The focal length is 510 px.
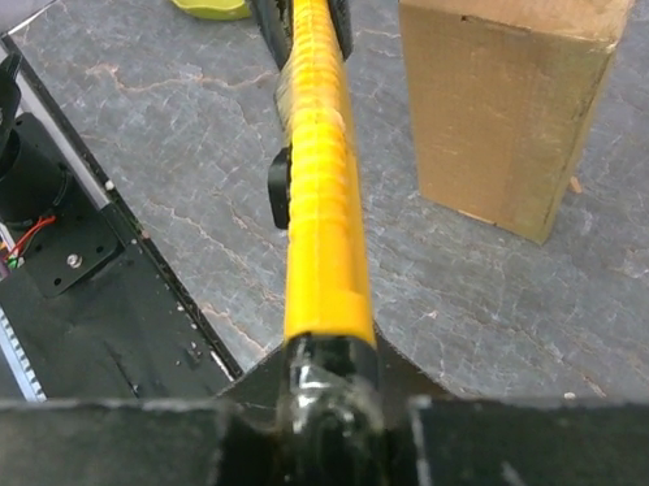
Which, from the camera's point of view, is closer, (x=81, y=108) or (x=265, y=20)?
(x=265, y=20)

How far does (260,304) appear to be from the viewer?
1.225ft

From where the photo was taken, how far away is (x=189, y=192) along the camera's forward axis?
1.402 feet

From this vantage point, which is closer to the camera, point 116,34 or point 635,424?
point 635,424

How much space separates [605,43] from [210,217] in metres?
0.30

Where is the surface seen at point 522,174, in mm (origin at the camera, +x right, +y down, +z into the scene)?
(116, -40, 293)

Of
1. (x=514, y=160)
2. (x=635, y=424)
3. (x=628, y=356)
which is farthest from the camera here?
(x=628, y=356)

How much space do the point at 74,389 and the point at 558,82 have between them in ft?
1.20

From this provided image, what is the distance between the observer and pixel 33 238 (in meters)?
0.42

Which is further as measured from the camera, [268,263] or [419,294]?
[268,263]

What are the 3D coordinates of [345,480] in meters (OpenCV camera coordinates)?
(0.003, 0.031, 0.067)

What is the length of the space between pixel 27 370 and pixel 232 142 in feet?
0.78

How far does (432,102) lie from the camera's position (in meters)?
0.28

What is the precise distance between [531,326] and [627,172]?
5.50 inches

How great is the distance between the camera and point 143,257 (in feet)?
1.34

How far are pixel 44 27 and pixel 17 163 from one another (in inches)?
10.03

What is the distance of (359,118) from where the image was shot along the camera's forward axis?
424 millimetres

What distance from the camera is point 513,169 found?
29.2 cm

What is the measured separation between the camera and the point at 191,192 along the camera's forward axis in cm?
42.7

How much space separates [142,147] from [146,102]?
2.06 inches

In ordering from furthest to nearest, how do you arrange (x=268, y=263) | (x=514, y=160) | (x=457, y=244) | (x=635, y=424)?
(x=268, y=263) → (x=457, y=244) → (x=514, y=160) → (x=635, y=424)

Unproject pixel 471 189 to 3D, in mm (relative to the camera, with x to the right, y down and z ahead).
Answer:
(98, -36, 334)

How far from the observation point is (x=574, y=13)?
200 millimetres
